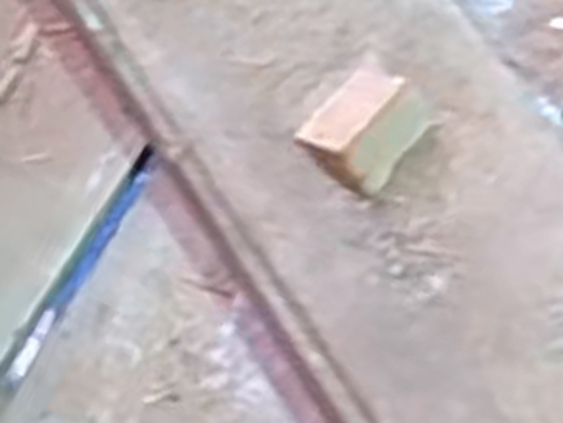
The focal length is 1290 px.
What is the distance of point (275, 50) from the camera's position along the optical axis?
542 mm

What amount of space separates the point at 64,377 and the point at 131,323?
37 millimetres

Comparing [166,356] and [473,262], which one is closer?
[473,262]

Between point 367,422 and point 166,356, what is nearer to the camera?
point 367,422

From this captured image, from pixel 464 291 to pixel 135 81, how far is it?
16.2cm

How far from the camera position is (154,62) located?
1.763 ft

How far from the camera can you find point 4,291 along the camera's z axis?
56.8 cm

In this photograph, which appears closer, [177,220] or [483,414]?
[483,414]

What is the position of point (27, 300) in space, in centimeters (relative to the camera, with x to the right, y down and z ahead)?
(-11.2, 4.0, 56.9)

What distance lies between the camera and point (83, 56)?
605 millimetres

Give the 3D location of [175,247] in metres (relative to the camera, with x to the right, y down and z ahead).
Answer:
(-0.048, 0.016, 0.582)

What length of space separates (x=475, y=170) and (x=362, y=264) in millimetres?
61

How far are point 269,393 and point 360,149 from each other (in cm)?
12.0

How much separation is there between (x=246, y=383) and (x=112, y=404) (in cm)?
5.9

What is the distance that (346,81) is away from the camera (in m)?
0.54

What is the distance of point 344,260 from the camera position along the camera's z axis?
515 mm

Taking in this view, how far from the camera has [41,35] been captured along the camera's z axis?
0.61m

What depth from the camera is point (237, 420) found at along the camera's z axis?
557mm

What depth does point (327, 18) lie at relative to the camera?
1.798ft

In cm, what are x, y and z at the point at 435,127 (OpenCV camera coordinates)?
(6.3, -3.4, 53.1)

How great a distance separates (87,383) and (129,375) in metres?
0.02
